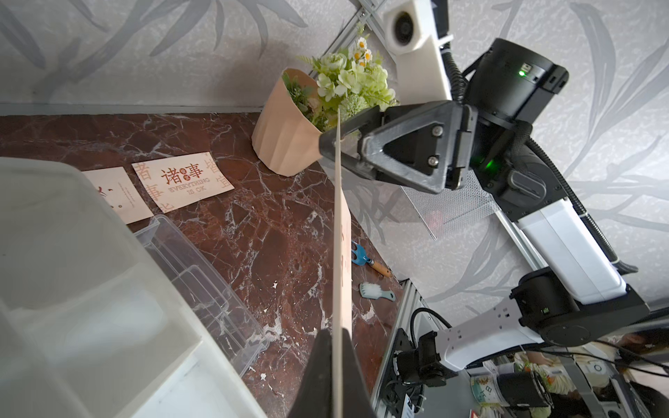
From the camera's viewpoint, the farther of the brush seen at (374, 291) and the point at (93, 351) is the brush seen at (374, 291).
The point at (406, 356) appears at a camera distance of 23.0 inches.
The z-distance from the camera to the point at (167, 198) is 15.7 inches.
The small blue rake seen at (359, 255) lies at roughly 27.9 inches from the camera.
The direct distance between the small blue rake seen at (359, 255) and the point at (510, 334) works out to 15.2 inches.
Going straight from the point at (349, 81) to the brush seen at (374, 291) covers 20.1 inches.
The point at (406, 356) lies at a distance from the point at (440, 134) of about 22.8 inches.
